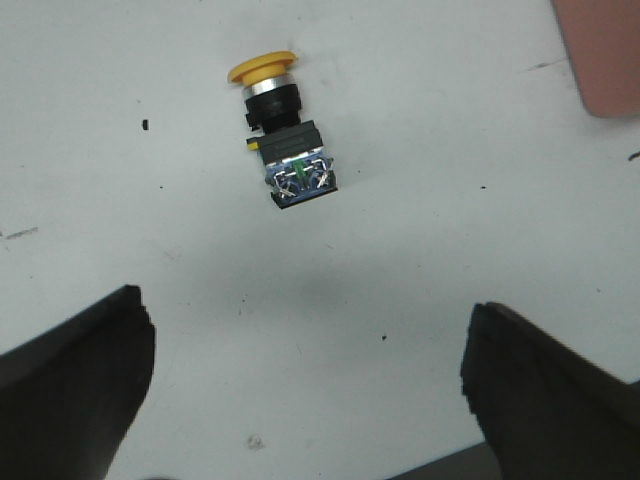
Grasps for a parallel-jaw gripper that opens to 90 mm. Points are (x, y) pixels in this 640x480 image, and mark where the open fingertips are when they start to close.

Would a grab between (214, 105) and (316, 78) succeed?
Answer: Yes

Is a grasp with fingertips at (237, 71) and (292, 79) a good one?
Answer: No

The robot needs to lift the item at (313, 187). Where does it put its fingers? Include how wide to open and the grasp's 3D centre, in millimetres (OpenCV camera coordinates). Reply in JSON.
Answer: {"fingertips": [[228, 156], [328, 119]], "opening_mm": 59, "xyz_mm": [-23, -44, 270]}

